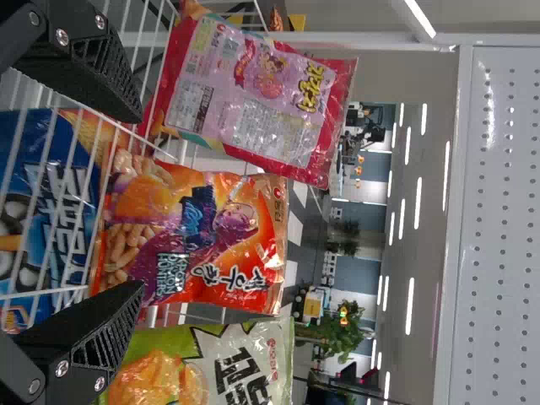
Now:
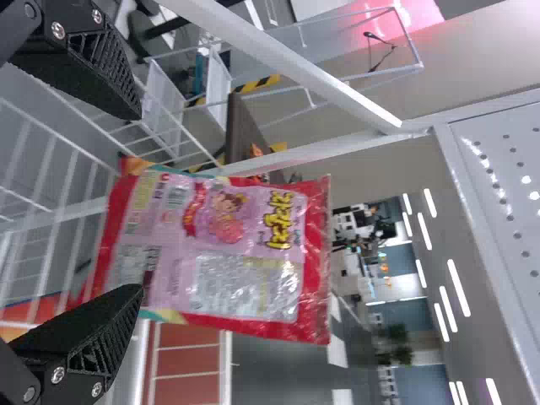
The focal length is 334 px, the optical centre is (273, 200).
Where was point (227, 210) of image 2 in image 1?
[270, 70]
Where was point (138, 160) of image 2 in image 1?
[197, 5]
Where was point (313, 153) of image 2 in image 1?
[352, 39]
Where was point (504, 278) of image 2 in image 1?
[460, 172]
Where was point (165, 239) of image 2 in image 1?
[219, 83]
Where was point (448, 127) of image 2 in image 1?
[471, 50]
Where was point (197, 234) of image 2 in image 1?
[245, 84]
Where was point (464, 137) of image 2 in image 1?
[480, 61]
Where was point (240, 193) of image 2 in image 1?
[282, 58]
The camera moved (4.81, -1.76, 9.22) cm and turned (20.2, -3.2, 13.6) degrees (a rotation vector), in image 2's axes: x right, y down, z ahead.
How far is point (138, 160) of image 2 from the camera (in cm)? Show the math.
Same point in image 1: (197, 5)
Lens distortion: small
Corrected for the turn = (197, 5) rotated by (-20.2, 3.2, -13.6) degrees = (199, 159)
Disparity in x = 199 - 138 = 61 px
Pixels from centre = 199 - 273 = -74 px
Depth = (focal length · move right - pixels from centre · move ahead) / disparity = (334 · 4.81 - (-74) · 9.22) / 61 = (1606.54 - (-682.28)) / 61 = 2288.82 / 61 = 37.5 cm
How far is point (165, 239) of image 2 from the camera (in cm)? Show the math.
Same point in image 1: (219, 83)
Lens distortion: small
Corrected for the turn = (219, 83) rotated by (-20.2, 3.2, -13.6) degrees = (229, 217)
Disparity in x = 229 - 165 = 64 px
Pixels from centre = 229 - 273 = -44 px
Depth = (focal length · move right - pixels from centre · move ahead) / disparity = (334 · 4.81 - (-44) · 9.22) / 64 = (1606.54 - (-405.68)) / 64 = 2012.22 / 64 = 31.4 cm
